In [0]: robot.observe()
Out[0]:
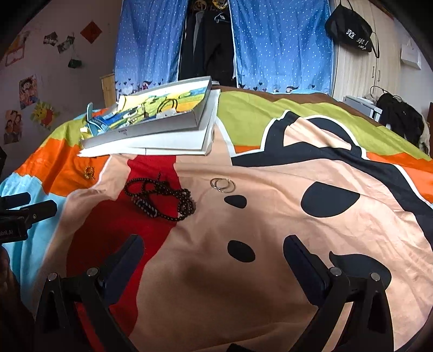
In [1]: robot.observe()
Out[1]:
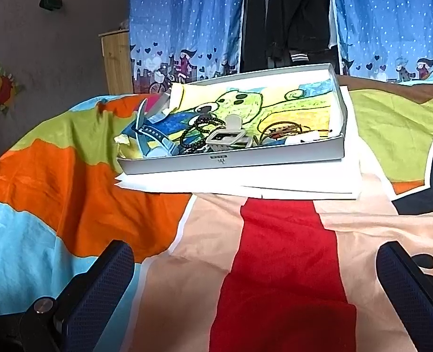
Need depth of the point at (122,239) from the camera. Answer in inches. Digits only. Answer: 13
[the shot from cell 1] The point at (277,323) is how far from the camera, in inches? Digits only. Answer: 8
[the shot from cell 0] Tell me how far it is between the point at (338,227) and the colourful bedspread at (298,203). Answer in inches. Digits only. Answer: 3
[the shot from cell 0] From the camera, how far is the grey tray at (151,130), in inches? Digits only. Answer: 12
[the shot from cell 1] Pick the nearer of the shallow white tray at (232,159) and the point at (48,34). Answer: shallow white tray at (232,159)
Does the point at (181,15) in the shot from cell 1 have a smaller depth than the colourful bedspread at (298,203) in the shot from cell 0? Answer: No.
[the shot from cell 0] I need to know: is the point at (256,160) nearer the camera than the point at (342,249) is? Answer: No.
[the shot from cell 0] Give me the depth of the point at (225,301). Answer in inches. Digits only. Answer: 4
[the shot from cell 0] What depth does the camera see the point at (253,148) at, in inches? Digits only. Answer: 12
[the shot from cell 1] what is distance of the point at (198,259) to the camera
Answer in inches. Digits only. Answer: 13
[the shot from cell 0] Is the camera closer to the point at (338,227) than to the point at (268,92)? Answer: Yes.
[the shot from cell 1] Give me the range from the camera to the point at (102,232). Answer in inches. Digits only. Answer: 13
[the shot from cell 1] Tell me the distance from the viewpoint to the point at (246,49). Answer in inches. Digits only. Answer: 45
